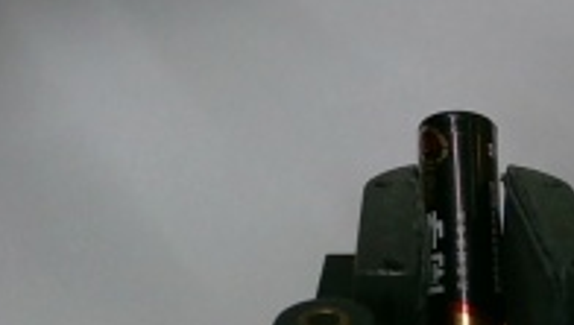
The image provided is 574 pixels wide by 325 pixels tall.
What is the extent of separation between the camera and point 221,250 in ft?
0.562

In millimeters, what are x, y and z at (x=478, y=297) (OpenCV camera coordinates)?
(26, 18, 83)

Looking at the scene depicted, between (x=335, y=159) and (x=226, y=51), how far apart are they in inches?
2.22

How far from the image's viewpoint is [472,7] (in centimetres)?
18.6

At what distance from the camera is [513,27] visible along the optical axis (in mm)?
178

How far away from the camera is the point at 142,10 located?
0.747 feet

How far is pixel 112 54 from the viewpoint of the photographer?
0.221 metres

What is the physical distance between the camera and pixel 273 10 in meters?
0.210

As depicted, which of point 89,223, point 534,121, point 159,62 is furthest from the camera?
point 159,62

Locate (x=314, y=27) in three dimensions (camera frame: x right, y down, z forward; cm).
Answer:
(0.9, -4.2, 20.1)

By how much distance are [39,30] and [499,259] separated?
0.643ft

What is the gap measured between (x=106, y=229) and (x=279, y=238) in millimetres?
50

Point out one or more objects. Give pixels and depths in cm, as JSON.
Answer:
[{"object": "battery", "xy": [461, 256], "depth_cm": 8.6}]

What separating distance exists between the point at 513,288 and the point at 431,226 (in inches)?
0.58

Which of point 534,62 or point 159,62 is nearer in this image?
point 534,62

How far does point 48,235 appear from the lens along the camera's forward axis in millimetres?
191

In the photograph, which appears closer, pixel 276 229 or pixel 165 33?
pixel 276 229

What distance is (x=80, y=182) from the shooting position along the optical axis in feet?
0.646
